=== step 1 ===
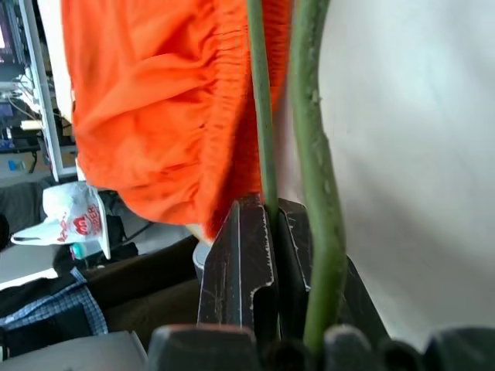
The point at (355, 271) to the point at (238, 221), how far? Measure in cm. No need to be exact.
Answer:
3 cm
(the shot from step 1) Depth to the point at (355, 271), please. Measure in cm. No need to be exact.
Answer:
6 cm
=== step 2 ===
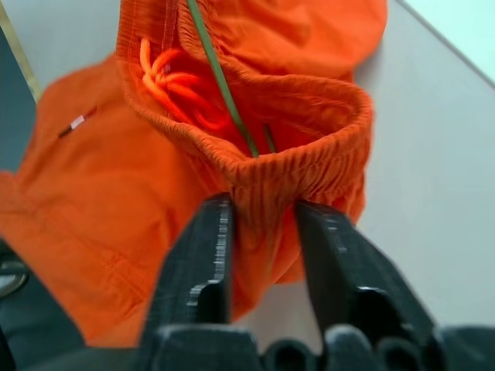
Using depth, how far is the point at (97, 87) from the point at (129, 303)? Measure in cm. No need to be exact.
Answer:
18 cm
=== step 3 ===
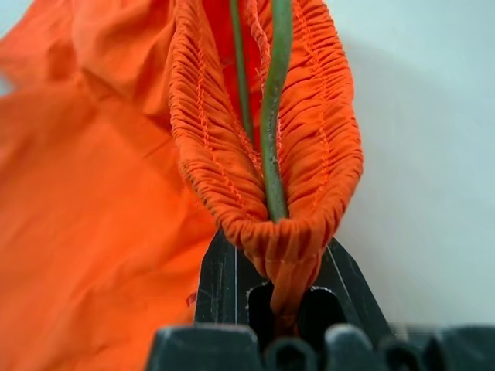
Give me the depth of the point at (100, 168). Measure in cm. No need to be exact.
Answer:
21 cm
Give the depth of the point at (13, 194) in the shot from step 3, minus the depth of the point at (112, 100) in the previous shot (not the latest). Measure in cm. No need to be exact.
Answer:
-4 cm
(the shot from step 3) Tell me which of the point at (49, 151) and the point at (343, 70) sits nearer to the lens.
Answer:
The point at (343, 70)
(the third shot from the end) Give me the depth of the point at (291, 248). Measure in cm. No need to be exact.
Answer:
6 cm
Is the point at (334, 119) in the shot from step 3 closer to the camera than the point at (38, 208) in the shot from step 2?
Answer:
Yes
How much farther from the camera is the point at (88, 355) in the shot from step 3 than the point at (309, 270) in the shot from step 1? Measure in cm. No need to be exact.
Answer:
10 cm
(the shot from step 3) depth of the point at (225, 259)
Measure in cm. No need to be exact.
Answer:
7 cm
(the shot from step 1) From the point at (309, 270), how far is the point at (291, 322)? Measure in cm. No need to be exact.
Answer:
1 cm
